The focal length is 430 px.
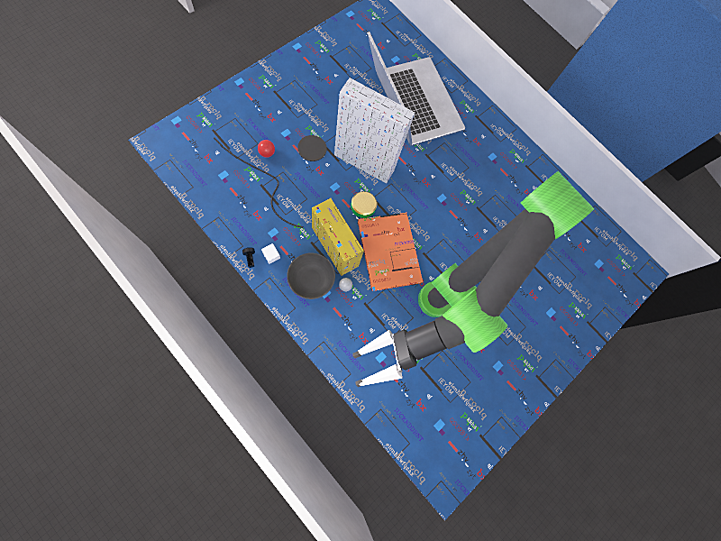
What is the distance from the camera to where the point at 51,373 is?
1.853m

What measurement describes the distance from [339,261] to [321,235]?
0.111 metres

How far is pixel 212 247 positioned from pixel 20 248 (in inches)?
33.88

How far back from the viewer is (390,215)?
1431 millimetres

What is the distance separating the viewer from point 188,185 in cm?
140.0

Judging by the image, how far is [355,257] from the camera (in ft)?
4.091

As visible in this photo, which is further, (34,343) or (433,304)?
(34,343)

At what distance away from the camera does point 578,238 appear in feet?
4.909

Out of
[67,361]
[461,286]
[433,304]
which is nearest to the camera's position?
[461,286]

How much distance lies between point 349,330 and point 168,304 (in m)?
0.547

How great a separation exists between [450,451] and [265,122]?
122.7cm

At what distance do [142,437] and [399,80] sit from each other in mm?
1788

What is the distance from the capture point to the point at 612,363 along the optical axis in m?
2.130

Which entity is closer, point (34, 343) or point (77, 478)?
point (77, 478)

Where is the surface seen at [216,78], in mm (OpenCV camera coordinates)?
(-784, -1045, 2339)

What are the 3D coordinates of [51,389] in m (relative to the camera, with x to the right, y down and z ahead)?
(-1.323, 0.508, 1.836)

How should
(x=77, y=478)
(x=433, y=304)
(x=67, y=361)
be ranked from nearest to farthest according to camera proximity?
(x=433, y=304) < (x=77, y=478) < (x=67, y=361)

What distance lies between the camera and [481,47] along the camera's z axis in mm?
1499

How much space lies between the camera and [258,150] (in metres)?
1.422

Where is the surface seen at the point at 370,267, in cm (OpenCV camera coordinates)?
(3.3, -1.0, 137.4)

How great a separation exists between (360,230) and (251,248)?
0.350 metres

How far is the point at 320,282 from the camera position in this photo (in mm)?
1352
